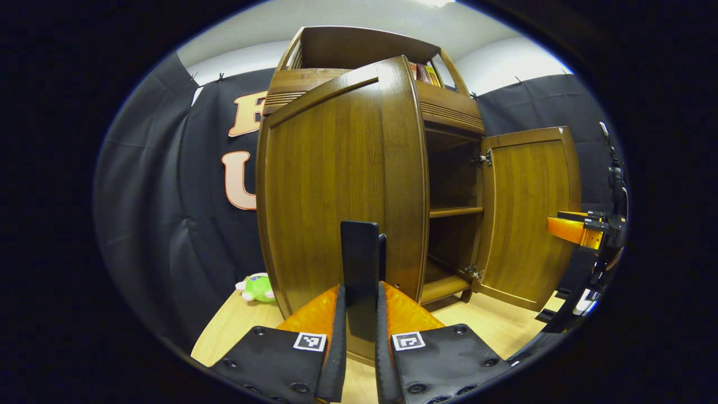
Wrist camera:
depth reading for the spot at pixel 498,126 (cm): 93
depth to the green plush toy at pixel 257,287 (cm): 53
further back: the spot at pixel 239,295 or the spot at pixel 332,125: spot at pixel 239,295
